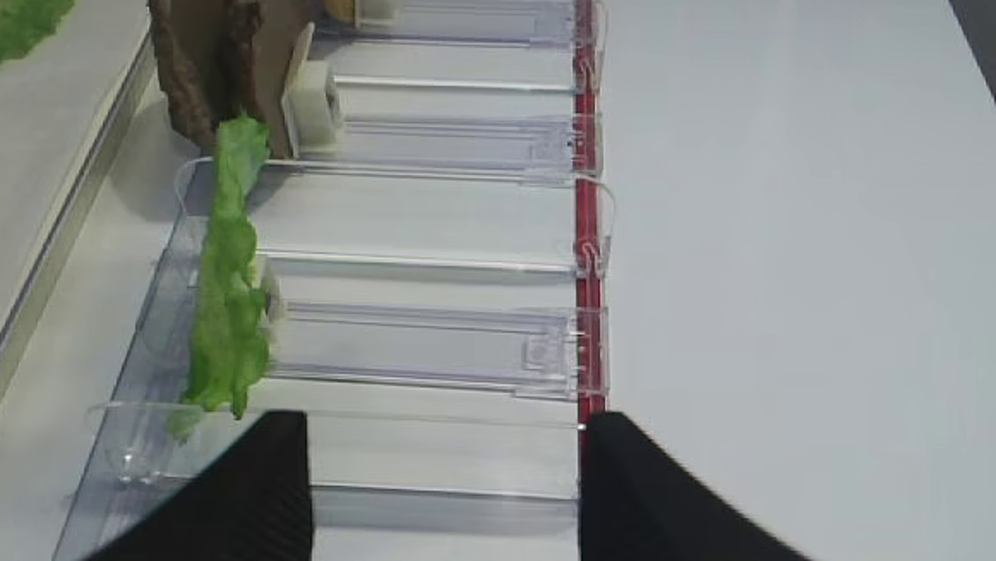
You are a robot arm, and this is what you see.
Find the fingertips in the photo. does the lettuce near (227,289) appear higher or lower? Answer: The lettuce near (227,289) is higher in the photo.
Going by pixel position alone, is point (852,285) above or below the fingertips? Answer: In the photo, point (852,285) is above the fingertips.
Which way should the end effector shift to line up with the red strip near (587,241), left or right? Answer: Pretty sure it's right.
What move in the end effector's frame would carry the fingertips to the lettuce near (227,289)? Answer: Go 6.7 cm left, 2.7 cm down and 13.0 cm forward.
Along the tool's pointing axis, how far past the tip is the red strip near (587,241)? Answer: The red strip near (587,241) is 24.9 cm ahead.
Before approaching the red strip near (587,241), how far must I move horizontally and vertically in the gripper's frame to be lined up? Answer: Move 6.2 cm right and 5.3 cm down.
